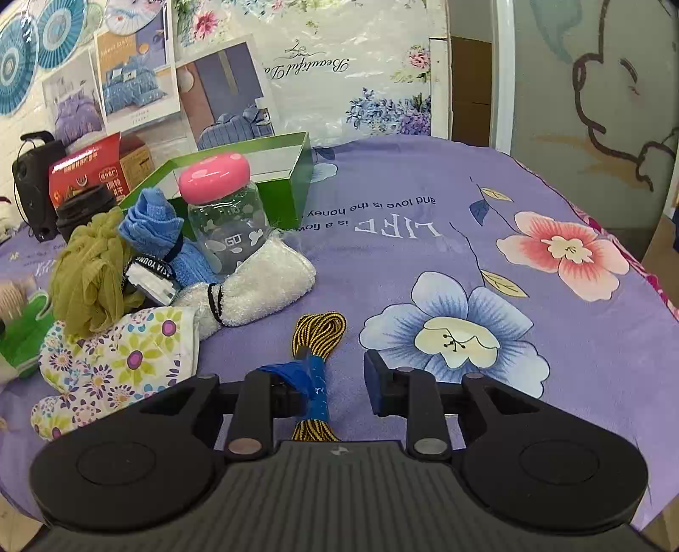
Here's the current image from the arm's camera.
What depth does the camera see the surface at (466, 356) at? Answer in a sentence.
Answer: From where the picture was taken, the surface at (466, 356) is about 20.2 centimeters away.
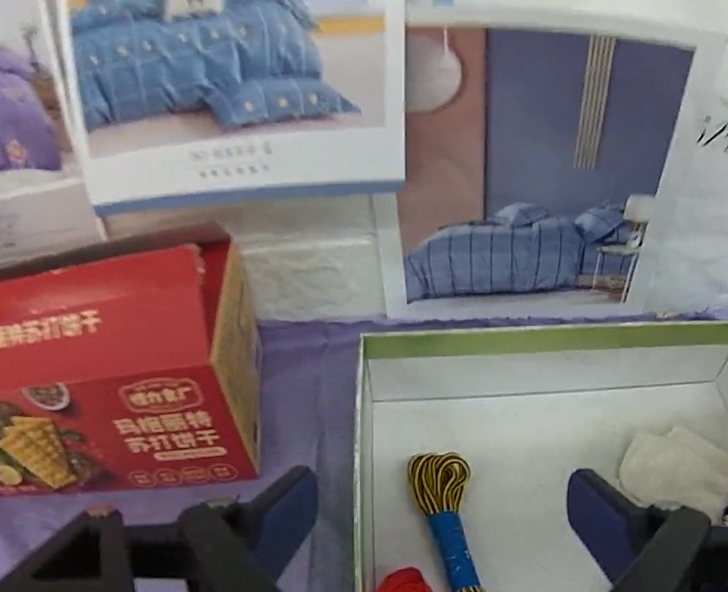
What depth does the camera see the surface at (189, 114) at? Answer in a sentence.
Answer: From where the picture was taken, the surface at (189, 114) is about 30.6 centimeters away.
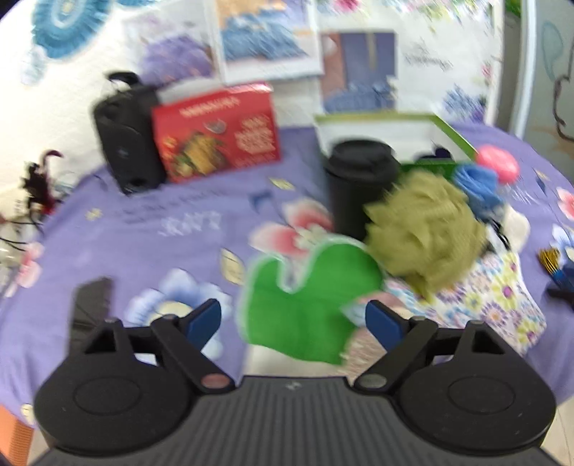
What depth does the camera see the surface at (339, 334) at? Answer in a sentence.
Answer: From where the picture was taken, the surface at (339, 334) is about 23.1 centimeters away.
